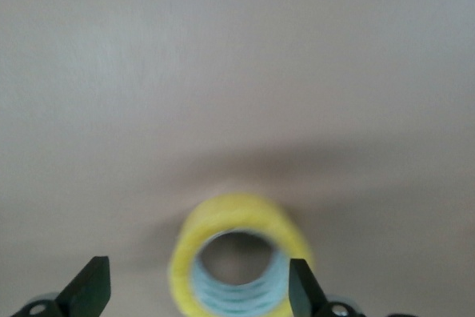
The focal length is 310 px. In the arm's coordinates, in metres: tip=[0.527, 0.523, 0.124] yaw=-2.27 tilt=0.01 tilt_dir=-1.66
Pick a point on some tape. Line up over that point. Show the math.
Tape: pixel (249, 310)
Going straight down, the gripper lands at: (207, 225)
Offset right in the picture ≈ 0.032 m
Offset up in the picture ≈ -0.075 m
Picture right, in the arm's axes = (cos(yaw), sin(yaw)) = (cos(-2.27), sin(-2.27)) = (-0.644, -0.765)
Picture up, in the arm's axes = (-sin(yaw), cos(yaw)) = (0.765, -0.644)
Move = offset right * picture right + offset up * picture up = 0.032 * (-0.644, -0.765) + (-0.075) * (0.765, -0.644) = (-0.078, 0.024) m
New position = tip + move = (0.527, 0.523) + (-0.078, 0.024) = (0.449, 0.547) m
Length of the move = sqrt((-0.078)^2 + 0.024^2) = 0.082 m
Lined up already (within 0.02 m)? 0.082 >= 0.02, so no
